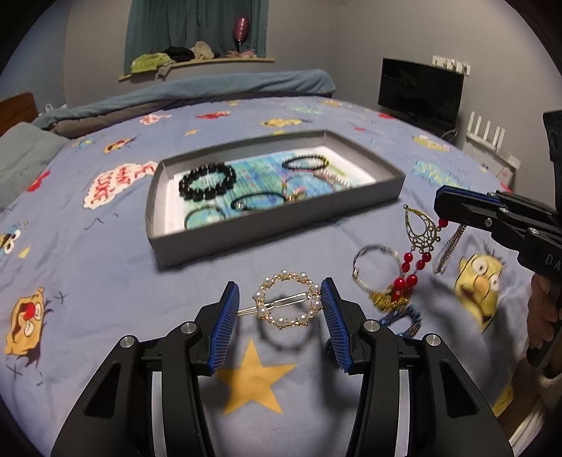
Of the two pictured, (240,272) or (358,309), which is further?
(240,272)

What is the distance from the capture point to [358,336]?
0.073 metres

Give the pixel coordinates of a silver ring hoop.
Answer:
(376, 267)

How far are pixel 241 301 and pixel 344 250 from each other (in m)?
0.100

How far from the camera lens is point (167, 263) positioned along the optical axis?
0.171 metres

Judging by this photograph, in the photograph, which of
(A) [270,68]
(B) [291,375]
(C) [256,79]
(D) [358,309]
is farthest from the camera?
(A) [270,68]

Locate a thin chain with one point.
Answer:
(448, 250)

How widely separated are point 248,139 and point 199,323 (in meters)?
0.306

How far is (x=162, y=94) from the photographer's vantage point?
31.51 inches

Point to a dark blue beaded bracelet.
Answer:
(404, 318)

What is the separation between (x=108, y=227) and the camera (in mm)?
206

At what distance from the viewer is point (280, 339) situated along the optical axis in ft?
0.424

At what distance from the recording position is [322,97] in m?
1.071

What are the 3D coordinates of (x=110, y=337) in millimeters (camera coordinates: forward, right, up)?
(112, -131, -81)

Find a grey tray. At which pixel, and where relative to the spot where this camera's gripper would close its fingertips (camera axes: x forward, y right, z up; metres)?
(281, 221), offset (0.064, 0.001, 0.044)

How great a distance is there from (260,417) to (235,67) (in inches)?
98.38

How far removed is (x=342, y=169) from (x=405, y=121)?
1.465 meters

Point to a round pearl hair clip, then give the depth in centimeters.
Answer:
(287, 303), 14.7 centimeters

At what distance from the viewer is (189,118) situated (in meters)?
0.648

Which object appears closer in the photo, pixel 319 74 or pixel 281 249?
pixel 281 249

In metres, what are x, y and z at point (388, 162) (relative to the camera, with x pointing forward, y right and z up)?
(0.263, 0.148, 0.096)

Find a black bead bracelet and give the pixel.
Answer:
[207,182]

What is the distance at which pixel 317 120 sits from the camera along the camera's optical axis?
59.1cm
